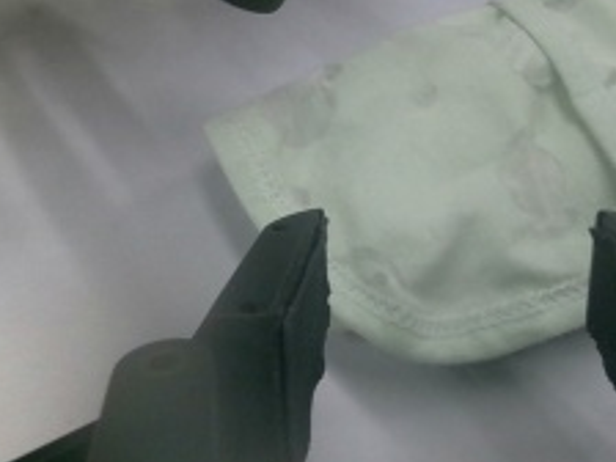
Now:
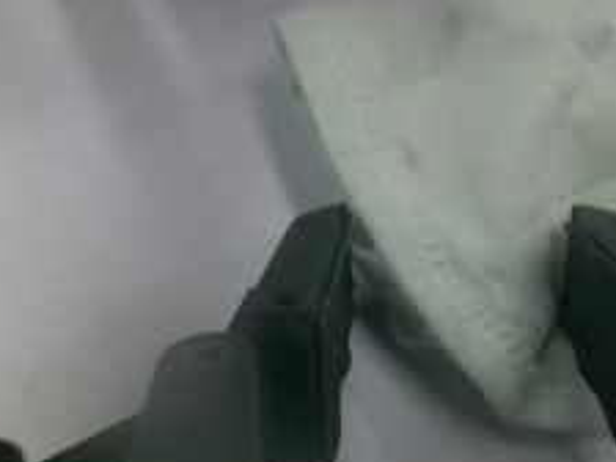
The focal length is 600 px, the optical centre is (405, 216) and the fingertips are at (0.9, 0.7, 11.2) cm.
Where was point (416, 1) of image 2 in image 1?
[298, 92]
